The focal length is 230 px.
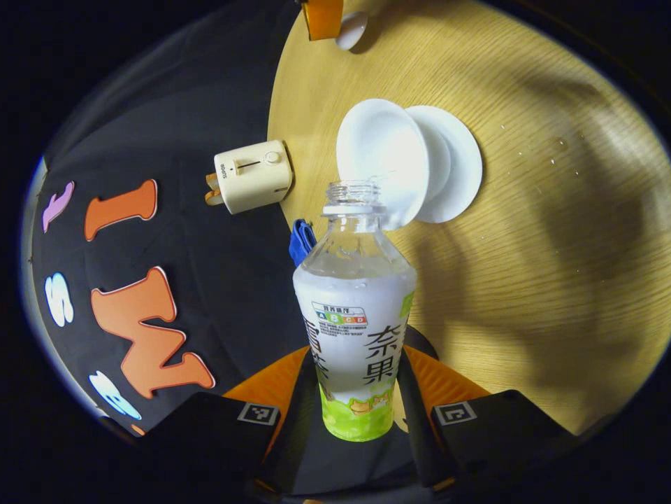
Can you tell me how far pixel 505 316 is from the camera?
5.24 inches

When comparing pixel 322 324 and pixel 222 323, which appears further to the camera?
pixel 222 323

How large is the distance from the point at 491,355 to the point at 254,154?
0.52 meters

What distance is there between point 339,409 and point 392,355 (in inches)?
2.51

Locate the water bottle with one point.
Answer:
(354, 315)

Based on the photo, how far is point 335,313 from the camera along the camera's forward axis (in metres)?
0.09

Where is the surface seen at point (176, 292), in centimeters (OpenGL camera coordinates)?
(-39.9, -11.1, -44.5)

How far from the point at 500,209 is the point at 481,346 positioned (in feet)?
0.48

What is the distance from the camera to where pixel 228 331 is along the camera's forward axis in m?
0.46

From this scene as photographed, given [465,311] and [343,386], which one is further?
[465,311]

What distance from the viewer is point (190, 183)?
533 millimetres

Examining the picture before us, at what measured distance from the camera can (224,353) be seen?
440 millimetres

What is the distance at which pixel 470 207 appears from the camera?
5.43 inches

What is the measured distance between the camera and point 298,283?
0.311ft

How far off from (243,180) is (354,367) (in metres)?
0.41

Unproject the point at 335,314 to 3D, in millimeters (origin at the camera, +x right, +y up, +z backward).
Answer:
(0, -28, -86)

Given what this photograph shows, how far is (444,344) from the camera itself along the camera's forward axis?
0.21 meters

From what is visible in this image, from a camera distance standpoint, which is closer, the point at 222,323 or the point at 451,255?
the point at 451,255
